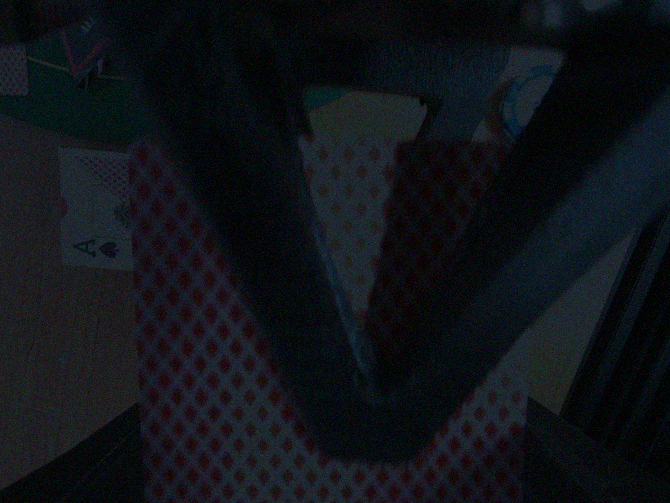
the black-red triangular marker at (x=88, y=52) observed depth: 21.7 centimetres
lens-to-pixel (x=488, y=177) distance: 6.2 centimetres
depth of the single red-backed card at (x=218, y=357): 6.2 centimetres
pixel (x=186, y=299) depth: 6.1 centimetres
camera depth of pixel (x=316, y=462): 6.4 centimetres
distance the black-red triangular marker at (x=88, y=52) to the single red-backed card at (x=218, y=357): 22.8 centimetres
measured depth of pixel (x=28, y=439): 27.3 centimetres
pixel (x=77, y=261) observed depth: 22.8 centimetres
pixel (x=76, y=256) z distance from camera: 22.7 centimetres
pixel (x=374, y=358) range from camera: 6.3 centimetres
